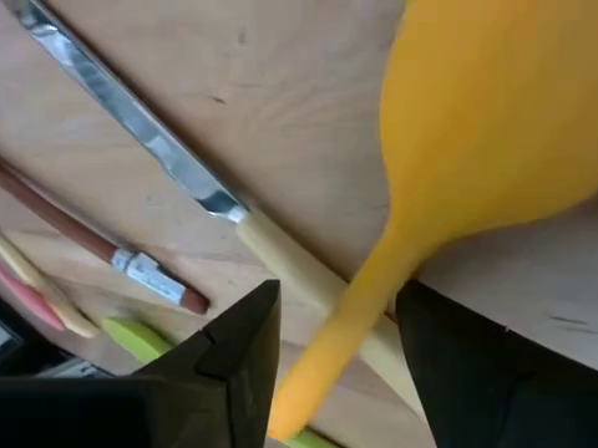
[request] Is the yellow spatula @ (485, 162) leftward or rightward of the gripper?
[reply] Right, as far as I can tell.
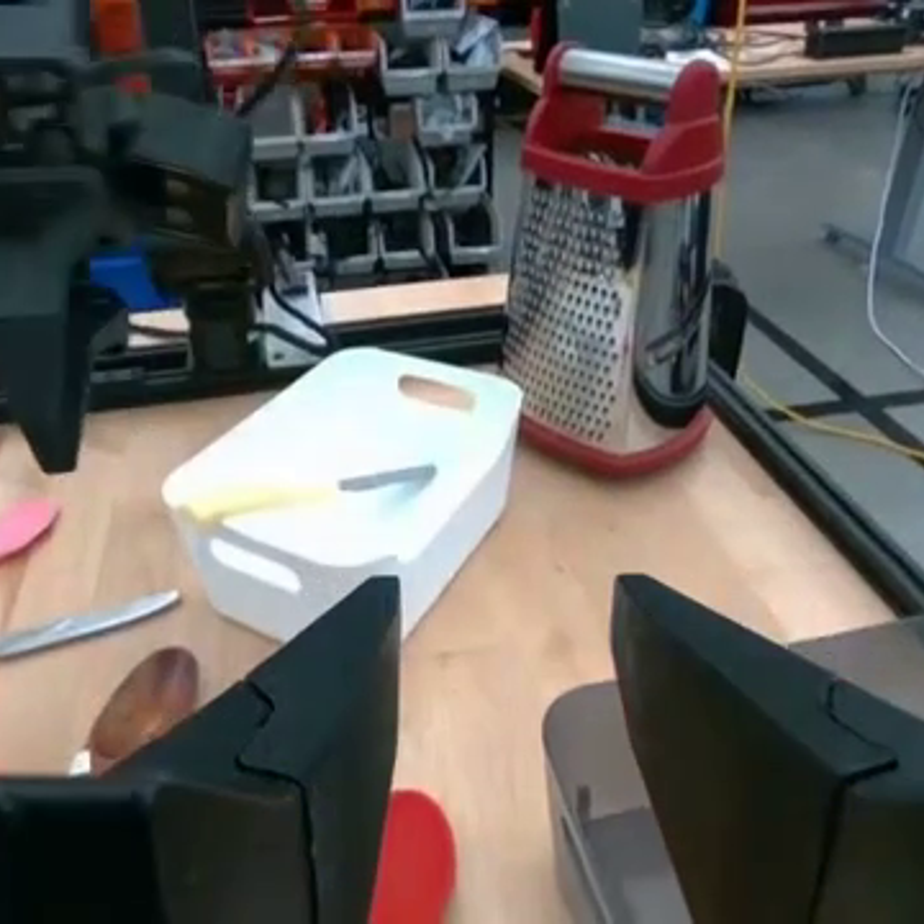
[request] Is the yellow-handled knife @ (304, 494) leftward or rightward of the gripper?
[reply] Left, as far as I can tell.
